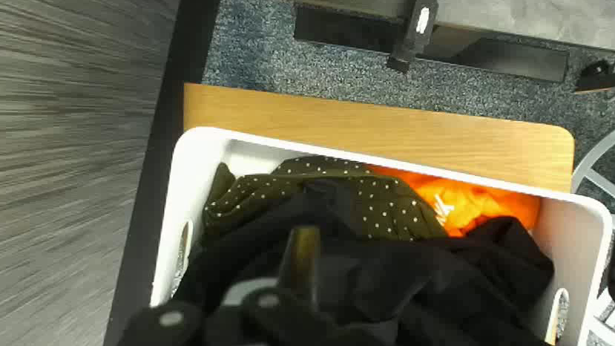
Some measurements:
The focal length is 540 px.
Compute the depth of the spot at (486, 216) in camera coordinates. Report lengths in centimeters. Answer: Roughly 56 centimeters.
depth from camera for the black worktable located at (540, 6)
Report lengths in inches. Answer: Roughly 17 inches.
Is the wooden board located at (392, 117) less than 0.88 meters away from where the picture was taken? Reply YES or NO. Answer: YES.
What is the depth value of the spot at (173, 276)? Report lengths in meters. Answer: Roughly 0.53 meters.
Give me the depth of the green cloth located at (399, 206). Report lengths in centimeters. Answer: Roughly 55 centimeters.
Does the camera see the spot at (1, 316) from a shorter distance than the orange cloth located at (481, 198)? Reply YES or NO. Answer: NO.
